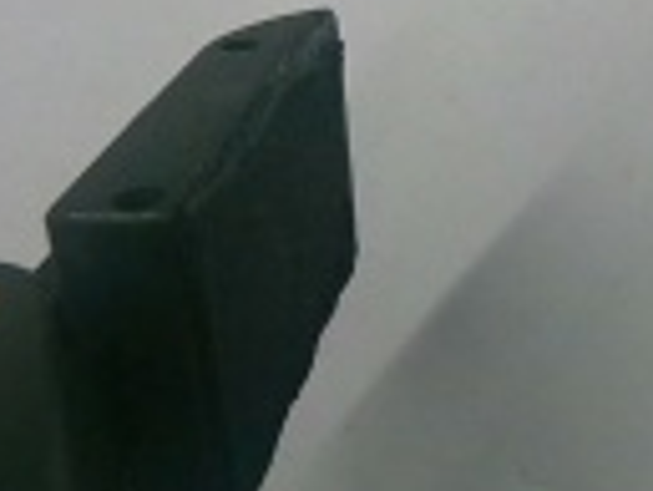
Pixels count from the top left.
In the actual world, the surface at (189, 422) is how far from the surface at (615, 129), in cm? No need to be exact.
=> 6 cm
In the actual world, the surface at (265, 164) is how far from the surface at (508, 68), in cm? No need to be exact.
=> 5 cm
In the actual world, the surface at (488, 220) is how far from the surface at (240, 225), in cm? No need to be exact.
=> 5 cm
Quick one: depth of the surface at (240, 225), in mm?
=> 79 mm
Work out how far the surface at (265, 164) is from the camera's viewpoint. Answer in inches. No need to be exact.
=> 3 in
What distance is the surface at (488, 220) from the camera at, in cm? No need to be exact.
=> 12 cm
